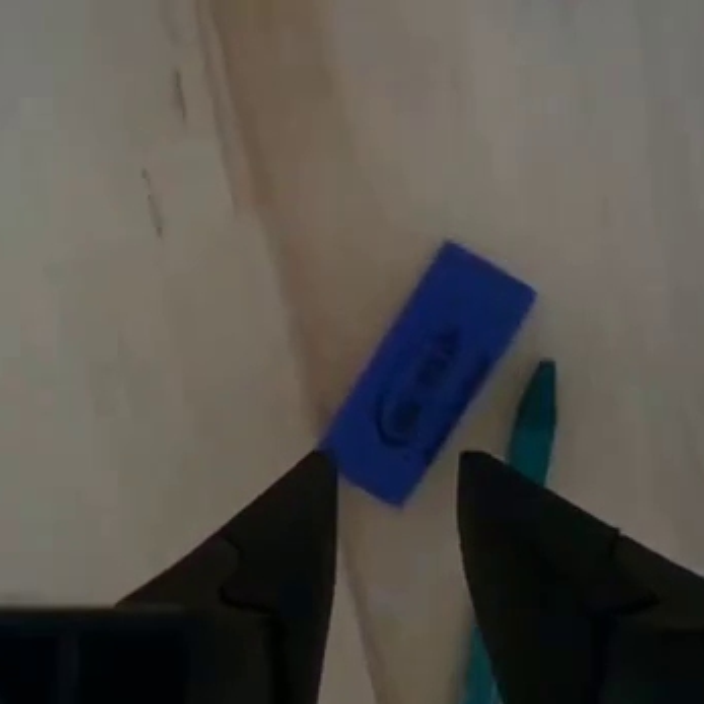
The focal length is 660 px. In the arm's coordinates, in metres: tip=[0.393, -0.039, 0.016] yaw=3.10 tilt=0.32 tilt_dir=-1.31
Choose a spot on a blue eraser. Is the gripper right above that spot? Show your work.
Blue eraser: at (427, 398)
Where the gripper would land: (411, 465)
Gap right in the image ≈ 0.002 m
Gap up in the image ≈ 0.013 m
Image right, in the arm's axes = (cos(yaw), sin(yaw)) = (cos(3.10), sin(3.10)) = (-0.999, 0.042)
Image up, in the arm's axes = (-sin(yaw), cos(yaw)) = (-0.042, -0.999)
Move = gap right × image right + gap up × image up = 0.002 × (-0.999, 0.042) + 0.013 × (-0.042, -0.999) = (-0.003, -0.013) m
Target = tip + move = (0.393, -0.039) + (-0.003, -0.013) = (0.390, -0.052) m
Distance to move = √((-0.003)² + (-0.013)²) = 0.013 m
Lined up (within 0.02 m)? 0.013 < 0.02, so yes
